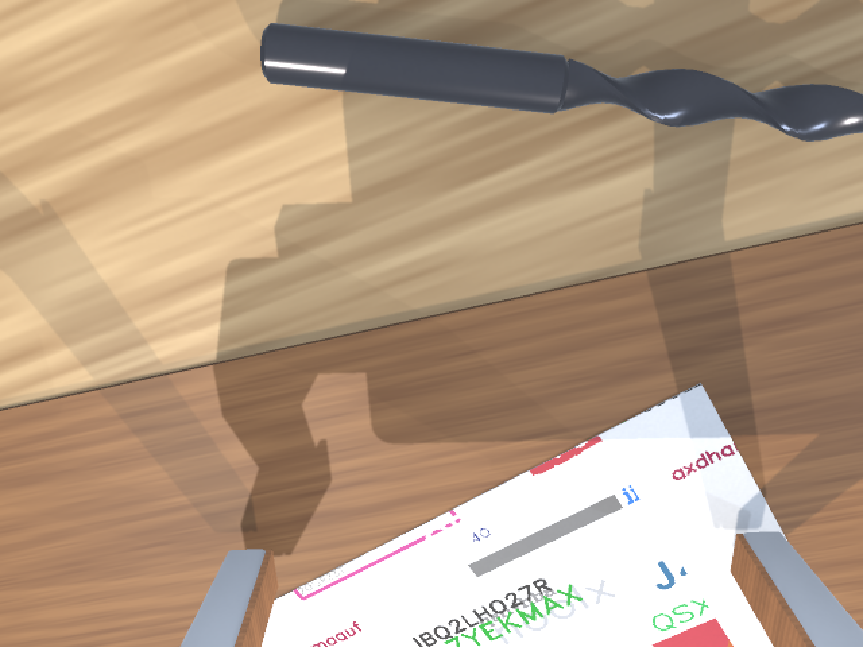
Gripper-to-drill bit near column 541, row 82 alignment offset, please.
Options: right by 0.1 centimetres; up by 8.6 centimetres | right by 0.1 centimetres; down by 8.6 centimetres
right by 0.1 centimetres; up by 8.6 centimetres
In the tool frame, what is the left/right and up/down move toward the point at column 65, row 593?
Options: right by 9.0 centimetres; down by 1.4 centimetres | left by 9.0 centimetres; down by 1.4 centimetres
left by 9.0 centimetres; down by 1.4 centimetres
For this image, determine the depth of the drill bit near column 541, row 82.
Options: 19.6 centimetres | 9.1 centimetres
9.1 centimetres
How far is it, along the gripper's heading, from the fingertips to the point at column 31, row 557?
0.5 centimetres
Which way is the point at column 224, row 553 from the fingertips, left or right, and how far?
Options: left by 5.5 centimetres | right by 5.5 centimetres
left by 5.5 centimetres
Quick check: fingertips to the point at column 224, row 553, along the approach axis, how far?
0.5 centimetres
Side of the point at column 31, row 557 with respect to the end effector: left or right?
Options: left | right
left
